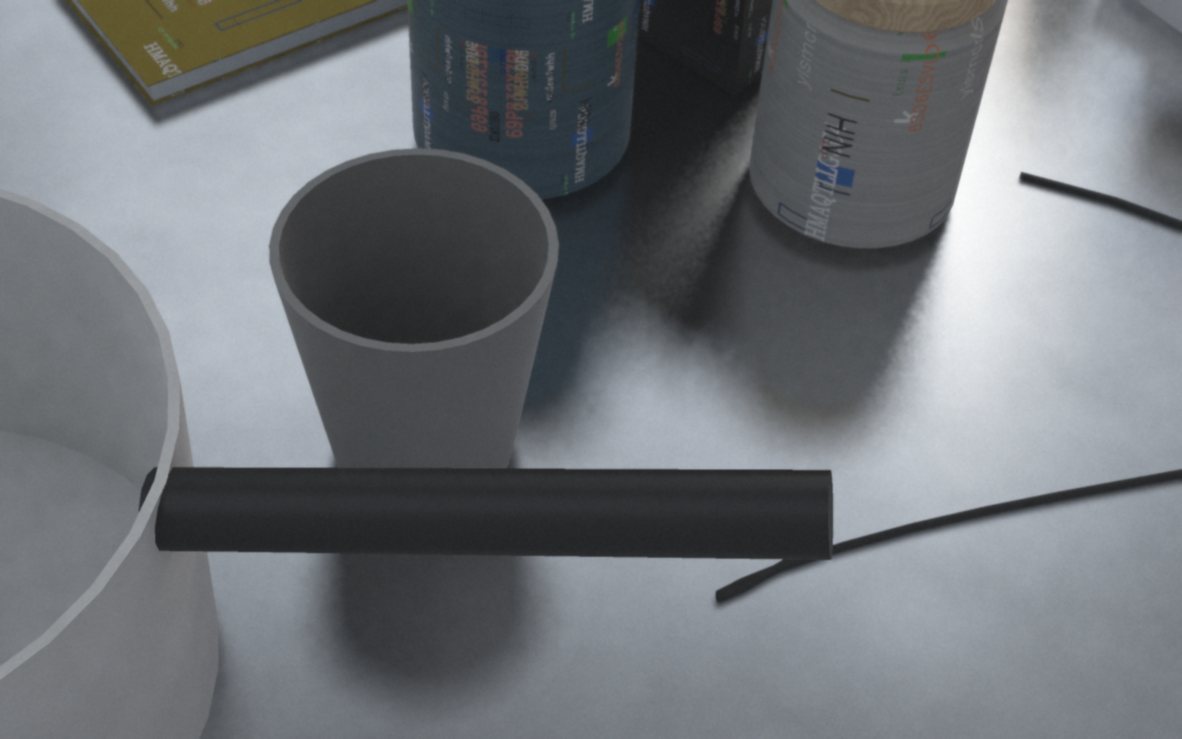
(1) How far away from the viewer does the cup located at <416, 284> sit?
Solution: approx. 0.599 m
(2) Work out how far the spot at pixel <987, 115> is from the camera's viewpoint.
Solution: approx. 0.737 m
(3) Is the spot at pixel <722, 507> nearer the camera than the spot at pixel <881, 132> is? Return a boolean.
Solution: true
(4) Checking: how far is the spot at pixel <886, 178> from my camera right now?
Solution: approx. 0.647 m
